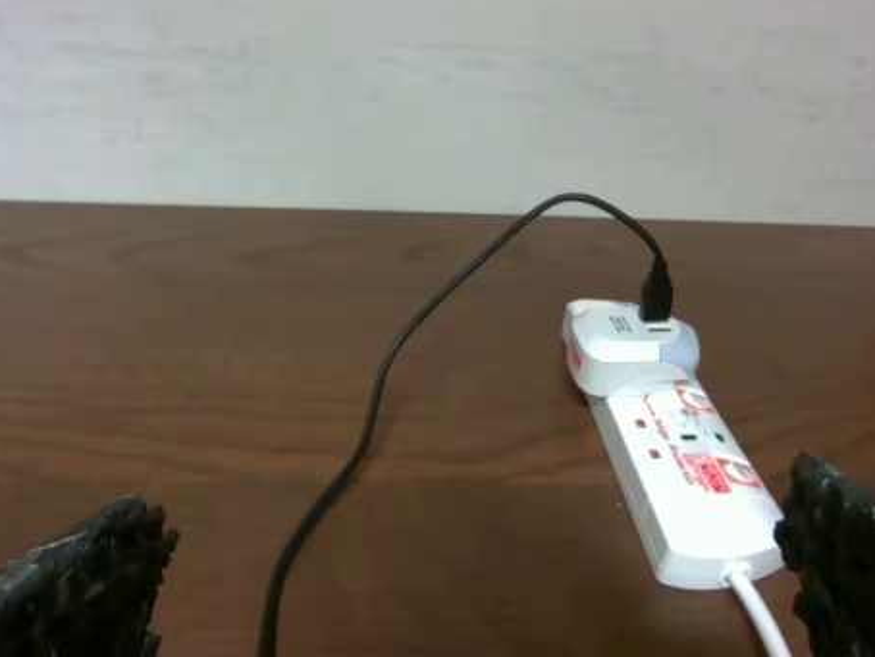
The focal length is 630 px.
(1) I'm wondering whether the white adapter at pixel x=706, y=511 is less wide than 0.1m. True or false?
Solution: True
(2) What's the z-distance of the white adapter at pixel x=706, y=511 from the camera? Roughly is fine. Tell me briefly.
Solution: The camera is 0.28m from the white adapter at pixel x=706, y=511.
